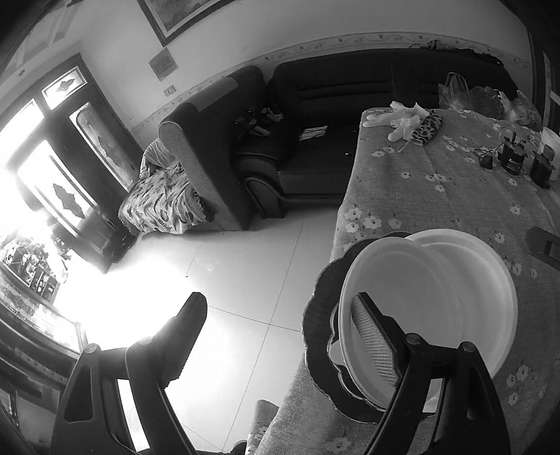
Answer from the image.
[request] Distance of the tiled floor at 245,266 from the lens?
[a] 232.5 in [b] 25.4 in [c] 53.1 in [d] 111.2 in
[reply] c
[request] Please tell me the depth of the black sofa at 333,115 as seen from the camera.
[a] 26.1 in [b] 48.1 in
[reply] b
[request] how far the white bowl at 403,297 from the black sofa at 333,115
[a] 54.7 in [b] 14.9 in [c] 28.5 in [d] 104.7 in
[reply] a
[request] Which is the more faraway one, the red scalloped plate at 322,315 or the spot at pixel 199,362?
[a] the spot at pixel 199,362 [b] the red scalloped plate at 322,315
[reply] a
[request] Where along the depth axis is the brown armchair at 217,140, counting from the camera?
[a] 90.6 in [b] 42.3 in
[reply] b
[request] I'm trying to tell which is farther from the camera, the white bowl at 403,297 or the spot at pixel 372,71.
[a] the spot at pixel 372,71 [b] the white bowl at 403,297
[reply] a
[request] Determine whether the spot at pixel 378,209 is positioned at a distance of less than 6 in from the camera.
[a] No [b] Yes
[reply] a
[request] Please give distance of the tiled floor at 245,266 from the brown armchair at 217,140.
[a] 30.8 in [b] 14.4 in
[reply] a
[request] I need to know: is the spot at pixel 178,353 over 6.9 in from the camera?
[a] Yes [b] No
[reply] b
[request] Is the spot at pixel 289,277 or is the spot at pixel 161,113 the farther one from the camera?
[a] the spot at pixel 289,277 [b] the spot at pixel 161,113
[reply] b
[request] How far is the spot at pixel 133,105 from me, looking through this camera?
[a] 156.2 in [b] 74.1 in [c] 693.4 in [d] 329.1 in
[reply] b
